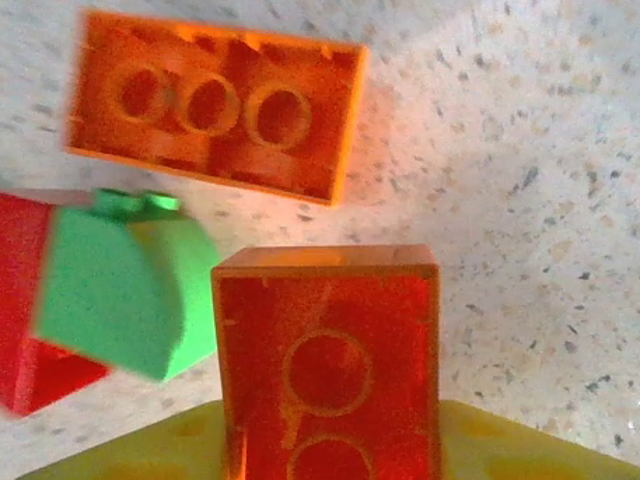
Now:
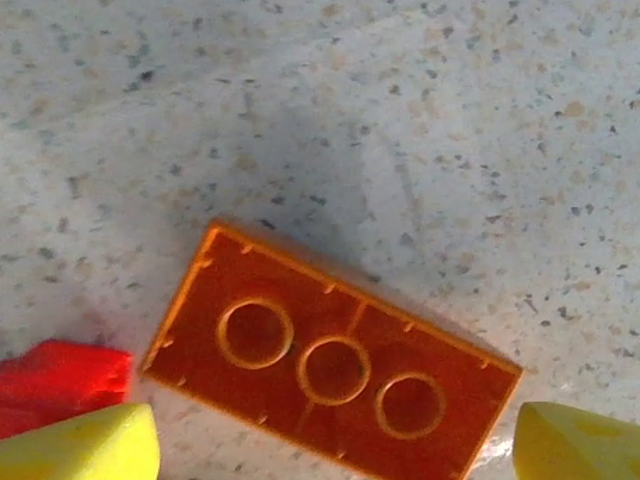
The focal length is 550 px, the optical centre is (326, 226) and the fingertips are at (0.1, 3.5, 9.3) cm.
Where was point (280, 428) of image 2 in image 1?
[170, 166]
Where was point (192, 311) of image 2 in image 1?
[91, 89]
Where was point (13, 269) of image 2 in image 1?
[22, 126]
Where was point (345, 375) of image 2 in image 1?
[218, 107]
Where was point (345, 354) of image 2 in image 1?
[216, 90]
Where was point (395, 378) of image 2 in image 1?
[262, 97]
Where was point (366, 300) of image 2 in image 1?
[225, 36]
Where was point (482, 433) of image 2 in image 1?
[345, 121]
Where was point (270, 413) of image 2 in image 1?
[166, 154]
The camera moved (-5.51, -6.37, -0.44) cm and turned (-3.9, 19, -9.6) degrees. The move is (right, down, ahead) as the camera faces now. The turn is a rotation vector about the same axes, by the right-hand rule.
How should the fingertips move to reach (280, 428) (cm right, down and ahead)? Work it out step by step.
Match in image 1: (170, 166)
Lens distortion: small
Corrected for the turn = (170, 166) rotated by (3.9, -19, 9.6) degrees = (-40, 67)
Parallax in y = 67 - 428 = -361 px
Pixels from centre = 67 - 226 = -159 px
Depth = (focal length * move down - pixels from centre * move ahead) / parallax = (550 * (-6.37) - (-159) * (-0.44)) / (-361) = (-3503.5 - 69.96) / (-361) = -3573.46 / (-361) = 9.9 cm
Right of the camera = (x - centre x) * depth / focal length = (280 - 326) * 9.9 / 550 = -0.8 cm
Down from the camera = (y - centre y) * depth / focal length = (428 - 226) * 9.9 / 550 = 3.6 cm
Offset = (right, down, depth) - fingertips = (-0.8, 3.6, 9.9) - (0.1, 3.5, 9.3) = (-0.9, 0.1, 0.6) cm
If I closed now, would that point be between the fingertips? yes
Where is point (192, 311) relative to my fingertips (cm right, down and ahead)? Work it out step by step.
Match in image 1: (91, 89)
Lens distortion: small
Corrected for the turn = (91, 89) rotated by (3.9, -19, 9.6) degrees = (-141, -54)
Parallax in y = -54 - 311 = -365 px
Pixels from centre = -54 - 226 = -280 px
Depth = (focal length * move down - pixels from centre * move ahead) / parallax = (550 * (-6.37) - (-280) * (-0.44)) / (-365) = (-3503.5 - 123.2) / (-365) = -3626.7 / (-365) = 9.9 cm
Right of the camera = (x - centre x) * depth / focal length = (192 - 326) * 9.9 / 550 = -2.4 cm
Down from the camera = (y - centre y) * depth / focal length = (311 - 226) * 9.9 / 550 = 1.5 cm
Offset = (right, down, depth) - fingertips = (-2.4, 1.5, 9.9) - (0.1, 3.5, 9.3) = (-2.5, -2.0, 0.6) cm
If I closed now, would that point be between the fingertips? maybe
